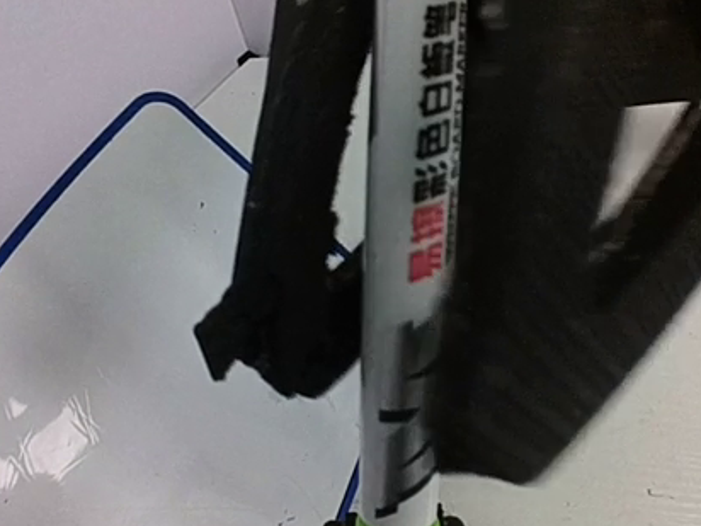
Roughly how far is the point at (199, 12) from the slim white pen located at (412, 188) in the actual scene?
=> 81.0 cm.
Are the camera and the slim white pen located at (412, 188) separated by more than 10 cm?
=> No.
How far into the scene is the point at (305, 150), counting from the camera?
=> 6.3 cm.
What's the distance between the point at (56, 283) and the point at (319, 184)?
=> 20.8 cm.
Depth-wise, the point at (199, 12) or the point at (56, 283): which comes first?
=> The point at (56, 283).
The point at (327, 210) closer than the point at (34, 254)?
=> Yes.
